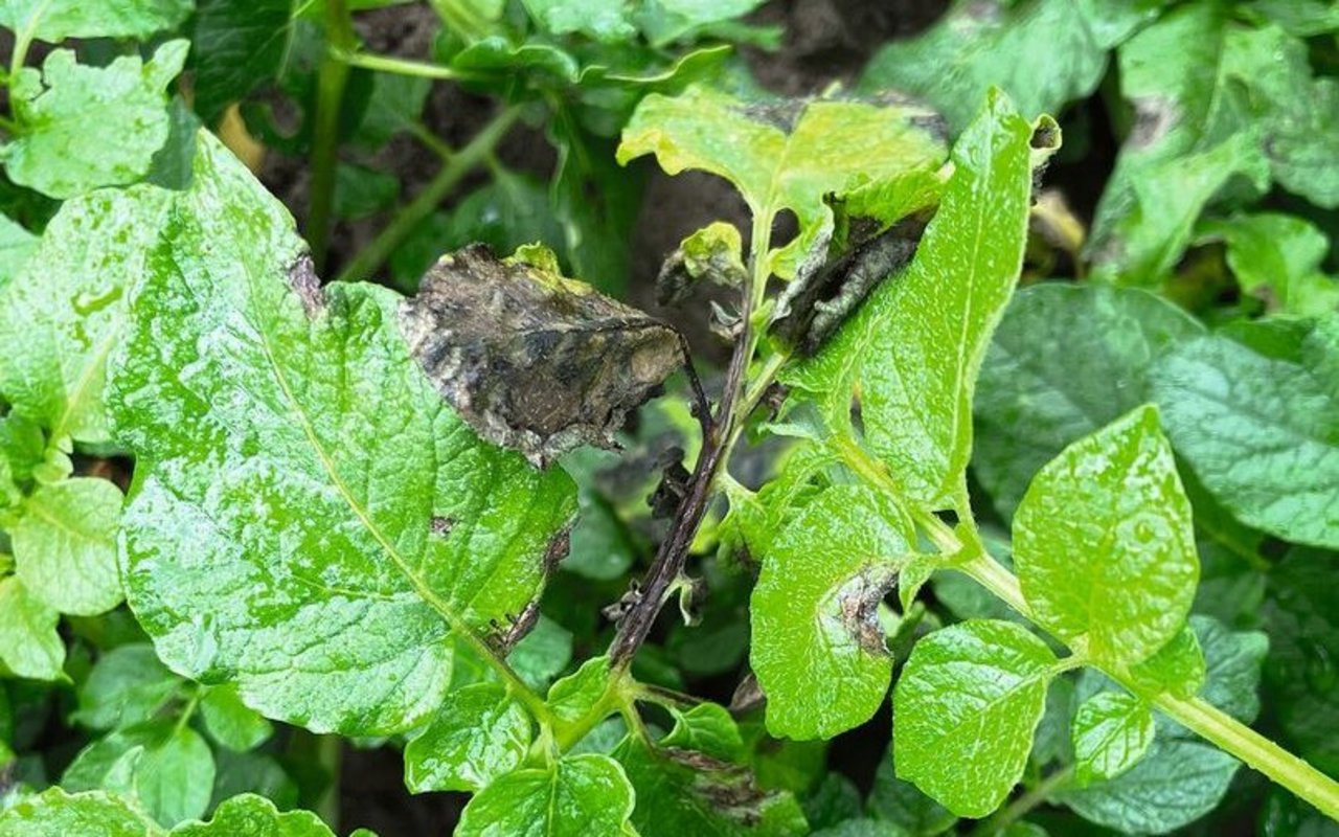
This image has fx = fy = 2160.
How far from the green stem at x=430, y=197 is the plant stem at x=706, y=465? Give it in centimetres. Tell me briefly.
My estimate is 14.4 cm.
How far from the camera would you say the plant stem at x=706, y=465 is? Give it in centimetres. Tell me briefly.
Looks like 28.6 cm.
Which is farther away in this picture, the dried leaf fragment at x=535, y=352 or the green stem at x=430, y=197? Tell me briefly.
I think the green stem.
Can you tell how far the diseased leaf at x=307, y=479 is from the camera? Give it in centimetres. Tell me briefly.
About 27.0 cm from the camera.
How far is the surface at x=267, y=513 from me, looking through this camera? Give it in centimetres. Tell me briefly.
I'd say 26.9 cm.
the surface at x=1269, y=141 vs the surface at x=433, y=355, which is further away
Tell me briefly.
the surface at x=1269, y=141
If I'm looking through this camera, how far away is the surface at x=203, y=371? Give it in centimetres. Tell me briefly.
The depth is 26.6 cm.
